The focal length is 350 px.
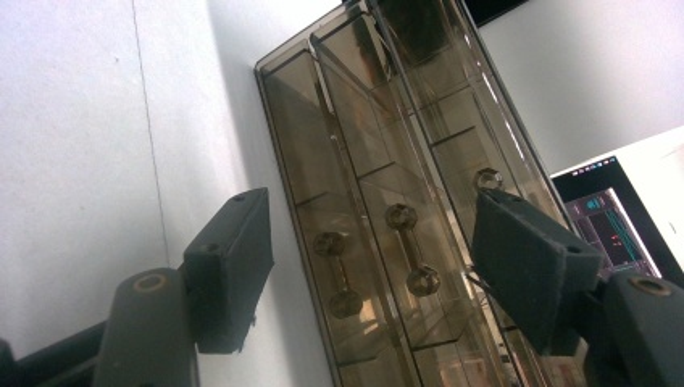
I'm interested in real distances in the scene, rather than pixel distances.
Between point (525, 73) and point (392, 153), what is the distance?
136.3cm

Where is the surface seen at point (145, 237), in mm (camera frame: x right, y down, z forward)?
(-55, 13, 99)

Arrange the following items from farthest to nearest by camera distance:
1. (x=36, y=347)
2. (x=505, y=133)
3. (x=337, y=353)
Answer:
(x=337, y=353) → (x=505, y=133) → (x=36, y=347)

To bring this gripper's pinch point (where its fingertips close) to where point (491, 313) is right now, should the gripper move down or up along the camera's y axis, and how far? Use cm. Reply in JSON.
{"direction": "down", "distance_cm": 3.5}

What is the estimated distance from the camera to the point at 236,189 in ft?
0.456

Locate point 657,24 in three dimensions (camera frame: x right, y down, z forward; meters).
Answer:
(1.028, -0.547, 1.138)

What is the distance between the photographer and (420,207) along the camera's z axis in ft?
0.444

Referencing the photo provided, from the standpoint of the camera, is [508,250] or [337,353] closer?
[508,250]

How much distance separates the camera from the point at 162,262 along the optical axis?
100mm

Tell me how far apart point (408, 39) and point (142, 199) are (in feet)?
0.387

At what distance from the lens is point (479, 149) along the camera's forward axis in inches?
5.04

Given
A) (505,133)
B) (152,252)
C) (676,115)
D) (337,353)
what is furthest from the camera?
(676,115)

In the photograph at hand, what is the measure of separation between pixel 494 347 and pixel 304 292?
0.250 feet

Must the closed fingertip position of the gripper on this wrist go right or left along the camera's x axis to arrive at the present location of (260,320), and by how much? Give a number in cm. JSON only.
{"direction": "left", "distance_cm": 3.7}

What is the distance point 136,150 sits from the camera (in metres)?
0.106

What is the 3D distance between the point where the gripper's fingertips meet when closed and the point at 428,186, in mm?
35

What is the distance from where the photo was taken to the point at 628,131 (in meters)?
1.261

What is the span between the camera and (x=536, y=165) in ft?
0.389

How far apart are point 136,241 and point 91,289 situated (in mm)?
17

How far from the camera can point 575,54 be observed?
1.216 m

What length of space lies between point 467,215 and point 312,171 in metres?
0.070

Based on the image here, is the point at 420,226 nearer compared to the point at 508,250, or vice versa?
the point at 508,250

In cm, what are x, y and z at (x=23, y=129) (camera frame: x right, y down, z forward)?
(-7.5, -1.5, 8.2)

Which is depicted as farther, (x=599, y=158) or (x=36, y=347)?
(x=599, y=158)

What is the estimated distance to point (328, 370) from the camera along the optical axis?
0.146 m

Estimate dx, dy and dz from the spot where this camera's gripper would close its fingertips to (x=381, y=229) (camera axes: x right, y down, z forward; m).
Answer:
(0.007, 0.008, 0.029)

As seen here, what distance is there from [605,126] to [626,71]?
190mm
